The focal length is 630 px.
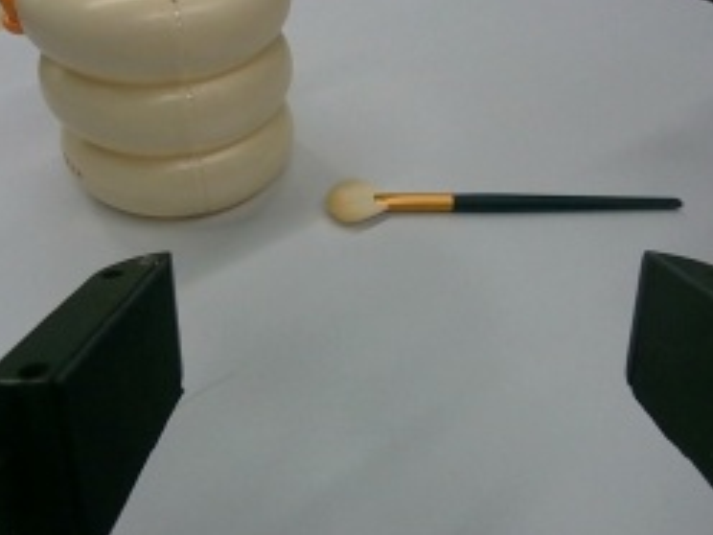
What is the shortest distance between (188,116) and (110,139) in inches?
1.27

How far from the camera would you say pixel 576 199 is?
0.29 meters

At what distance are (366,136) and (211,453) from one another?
18.6 cm

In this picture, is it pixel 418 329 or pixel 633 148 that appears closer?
pixel 418 329

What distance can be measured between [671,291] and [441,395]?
13.4cm

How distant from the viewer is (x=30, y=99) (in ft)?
1.10

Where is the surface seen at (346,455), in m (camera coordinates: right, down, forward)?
(-0.003, 0.059, 0.199)

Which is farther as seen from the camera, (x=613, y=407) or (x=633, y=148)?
(x=633, y=148)

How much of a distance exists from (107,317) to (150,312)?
0.01m

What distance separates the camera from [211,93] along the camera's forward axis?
229 mm

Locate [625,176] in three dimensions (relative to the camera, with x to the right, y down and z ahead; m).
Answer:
(0.135, -0.046, 0.312)

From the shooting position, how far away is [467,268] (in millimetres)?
261

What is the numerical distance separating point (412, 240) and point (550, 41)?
0.23 meters

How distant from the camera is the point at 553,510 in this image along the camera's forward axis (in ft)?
0.63

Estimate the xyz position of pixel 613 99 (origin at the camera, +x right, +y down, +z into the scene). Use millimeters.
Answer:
(152, -99, 363)

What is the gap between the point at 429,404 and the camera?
21.4 centimetres

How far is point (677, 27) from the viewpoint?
43.7 centimetres

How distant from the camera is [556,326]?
241 millimetres

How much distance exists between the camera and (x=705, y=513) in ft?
0.63

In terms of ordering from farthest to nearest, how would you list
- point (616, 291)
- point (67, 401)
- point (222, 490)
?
point (616, 291) → point (222, 490) → point (67, 401)

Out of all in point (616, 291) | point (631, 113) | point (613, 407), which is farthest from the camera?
point (631, 113)

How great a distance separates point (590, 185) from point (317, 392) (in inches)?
7.00

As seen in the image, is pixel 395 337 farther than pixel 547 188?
No
